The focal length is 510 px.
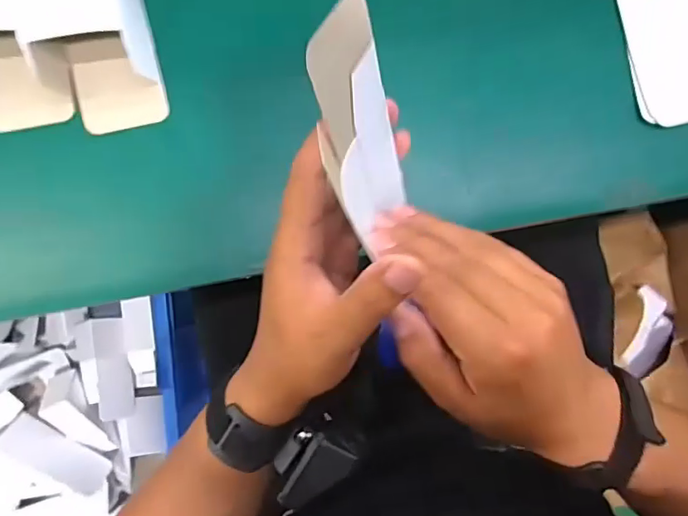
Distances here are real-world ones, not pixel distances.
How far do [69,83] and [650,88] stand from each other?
45.7 centimetres

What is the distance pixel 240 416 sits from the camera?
0.285m

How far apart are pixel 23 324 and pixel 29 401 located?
0.111 metres

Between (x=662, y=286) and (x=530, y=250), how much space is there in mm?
712

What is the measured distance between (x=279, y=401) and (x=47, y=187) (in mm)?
263

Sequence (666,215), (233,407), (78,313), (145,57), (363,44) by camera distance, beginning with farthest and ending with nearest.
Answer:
(666,215) > (78,313) > (145,57) > (233,407) > (363,44)

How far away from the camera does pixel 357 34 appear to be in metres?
0.230

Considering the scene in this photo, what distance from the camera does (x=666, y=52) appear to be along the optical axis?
41.0 cm

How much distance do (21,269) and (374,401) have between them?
300 mm

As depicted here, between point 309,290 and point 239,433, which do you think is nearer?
point 309,290

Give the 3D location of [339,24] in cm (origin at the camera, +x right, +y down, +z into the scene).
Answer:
(-0.2, -10.0, 21.5)

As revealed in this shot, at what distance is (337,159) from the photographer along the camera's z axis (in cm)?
23.0

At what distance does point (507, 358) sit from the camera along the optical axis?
0.742ft

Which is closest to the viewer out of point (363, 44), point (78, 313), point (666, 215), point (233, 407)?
point (363, 44)

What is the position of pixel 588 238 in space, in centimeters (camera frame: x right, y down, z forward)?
(26.2, -2.1, 53.3)

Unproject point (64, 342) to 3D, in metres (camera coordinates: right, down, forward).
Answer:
(-0.425, 0.128, 0.785)

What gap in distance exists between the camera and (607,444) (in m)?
0.274

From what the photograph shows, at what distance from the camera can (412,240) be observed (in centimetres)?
26.5

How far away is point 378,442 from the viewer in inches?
16.76

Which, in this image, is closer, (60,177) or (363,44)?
(363,44)

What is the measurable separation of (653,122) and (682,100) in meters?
0.030

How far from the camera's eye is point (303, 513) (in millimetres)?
416

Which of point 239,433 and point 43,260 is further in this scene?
point 43,260
